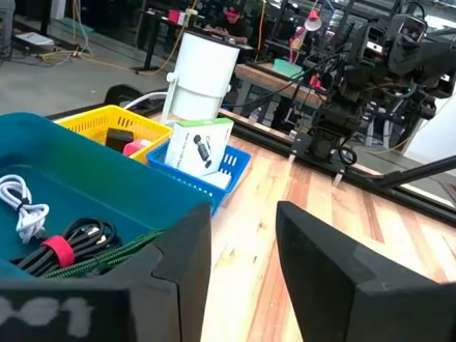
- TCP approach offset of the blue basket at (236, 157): 16 in.
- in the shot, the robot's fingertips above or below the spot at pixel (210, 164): Below.
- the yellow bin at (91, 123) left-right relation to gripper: Left.
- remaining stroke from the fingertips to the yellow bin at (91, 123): 15 in.
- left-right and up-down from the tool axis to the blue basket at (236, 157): Right 1 in / down 5 in.
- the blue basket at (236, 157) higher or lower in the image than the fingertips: Higher.
